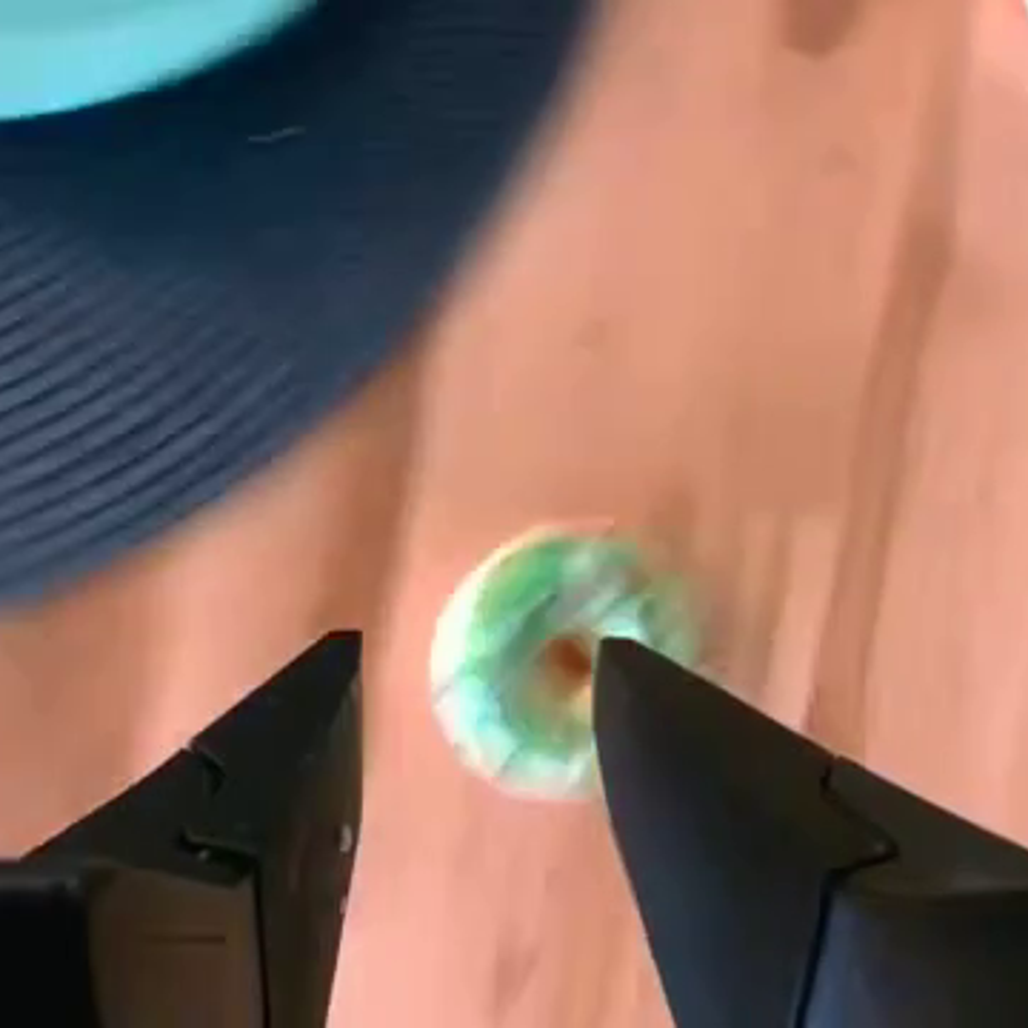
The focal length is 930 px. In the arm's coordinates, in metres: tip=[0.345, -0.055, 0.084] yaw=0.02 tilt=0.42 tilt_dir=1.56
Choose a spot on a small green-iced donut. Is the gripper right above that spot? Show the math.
Small green-iced donut: pixel (558, 658)
Going straight down, the gripper lands at: (460, 644)
Offset right in the image ≈ 0.020 m
Offset up in the image ≈ -0.002 m
Image right, in the arm's axes = (cos(yaw), sin(yaw)) = (cos(0.02), sin(0.02)) = (1.000, 0.020)
Image up, in the arm's axes = (-sin(yaw), cos(yaw)) = (-0.020, 1.000)
Move = offset right × image right + offset up × image up = 0.020 × (1.000, 0.020) + (-0.002) × (-0.020, 1.000) = (0.020, -0.002) m
Goal = tip + move = (0.345, -0.055) + (0.020, -0.002) = (0.365, -0.057) m
Distance to move = √(0.020² + (-0.002)²) = 0.02010 m
Lined up (within 0.02 m)? 0.02010 ≥ 0.02, so no
